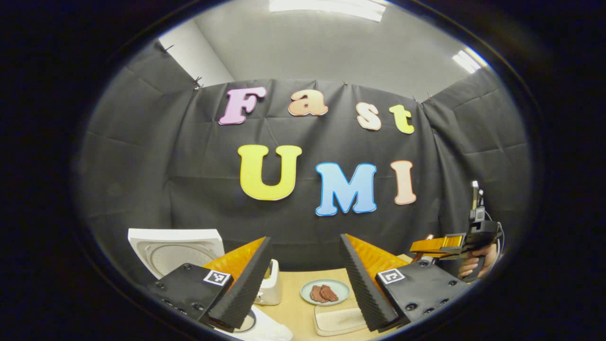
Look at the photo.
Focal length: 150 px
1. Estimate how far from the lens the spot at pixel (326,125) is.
Roughly 90 centimeters.
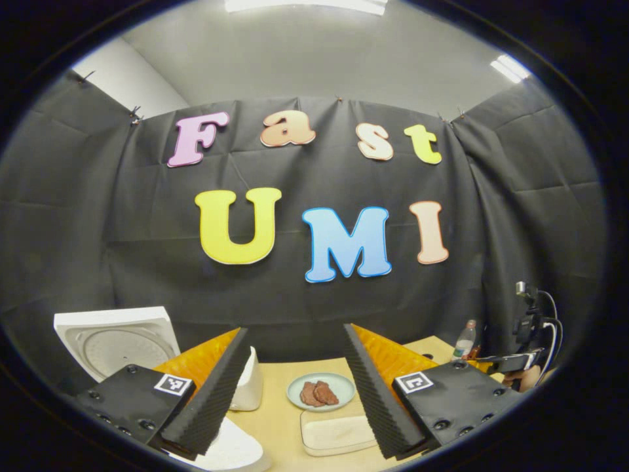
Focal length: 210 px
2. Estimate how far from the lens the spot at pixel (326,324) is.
Roughly 82 centimeters.
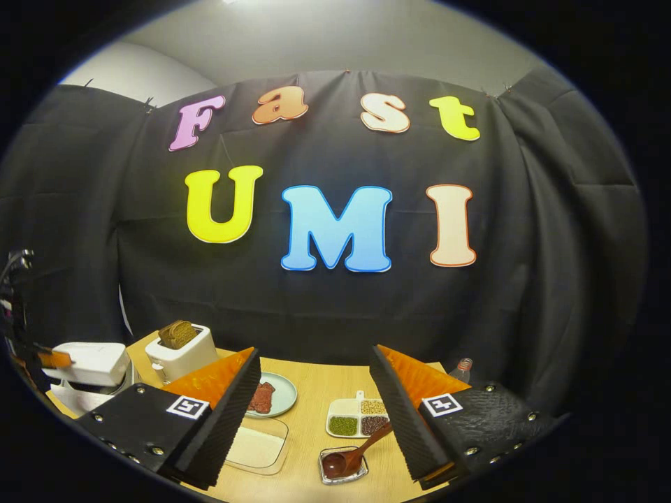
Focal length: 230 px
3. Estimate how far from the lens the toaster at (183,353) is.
Roughly 40 centimeters.
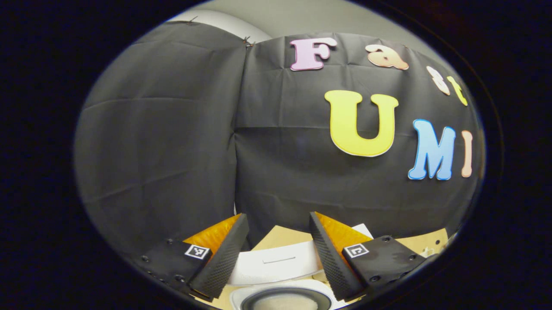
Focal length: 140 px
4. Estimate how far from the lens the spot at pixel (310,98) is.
Roughly 62 centimeters.
